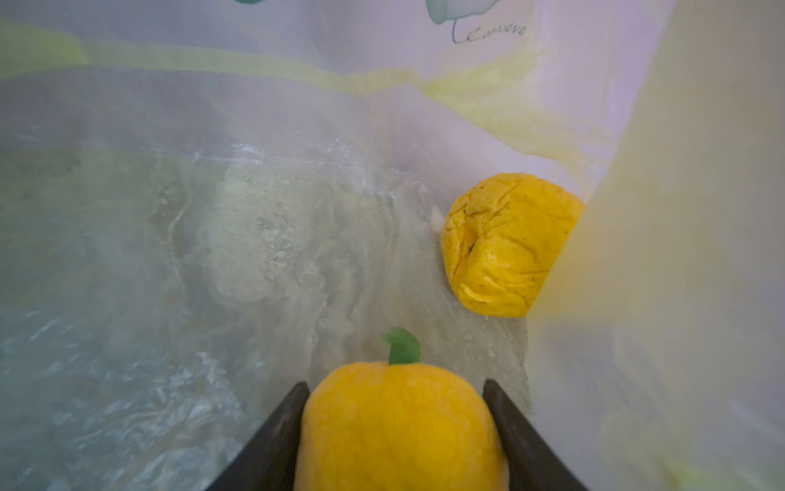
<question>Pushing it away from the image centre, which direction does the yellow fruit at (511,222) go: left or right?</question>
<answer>right</answer>
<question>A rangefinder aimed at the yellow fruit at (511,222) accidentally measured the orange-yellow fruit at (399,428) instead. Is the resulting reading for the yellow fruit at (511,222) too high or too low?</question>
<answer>too low</answer>
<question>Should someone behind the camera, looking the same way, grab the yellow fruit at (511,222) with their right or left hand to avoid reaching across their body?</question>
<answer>right</answer>
